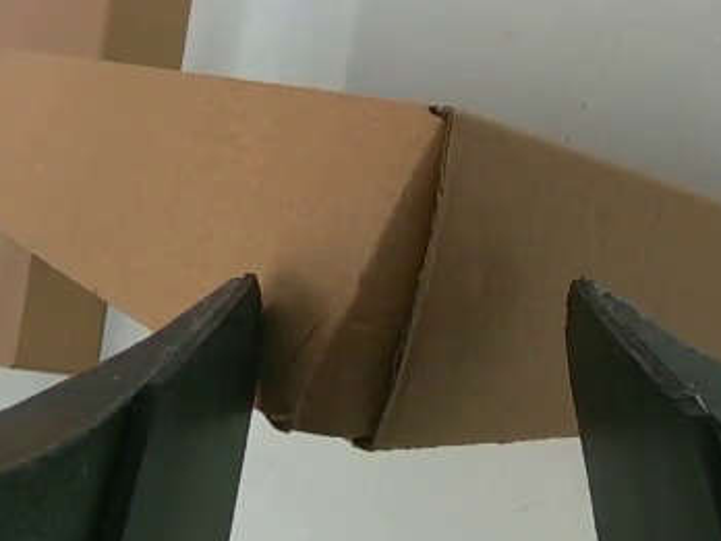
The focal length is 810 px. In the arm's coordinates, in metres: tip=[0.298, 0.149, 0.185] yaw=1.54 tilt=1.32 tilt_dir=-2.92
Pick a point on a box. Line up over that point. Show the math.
Box: pixel (415, 237)
Going straight down, the gripper lands at: (415, 296)
Gap right in the picture: about 0.009 m
Gap up in the picture: about 0.007 m
Picture right, in the arm's axes = (cos(yaw), sin(yaw)) = (cos(1.54), sin(1.54)) = (0.031, 1.000)
Picture up, in the arm's axes = (-sin(yaw), cos(yaw)) = (-1.000, 0.031)
Move = gap right * picture right + gap up * picture up = 0.009 * (0.031, 1.000) + 0.007 * (-1.000, 0.031) = (-0.007, 0.009) m
New position = tip + move = (0.298, 0.149) + (-0.007, 0.009) = (0.291, 0.158) m
Length of the move = sqrt((-0.007)^2 + 0.009^2) = 0.011 m
Lined up already (within 0.02 m)? 0.011 < 0.02, so yes
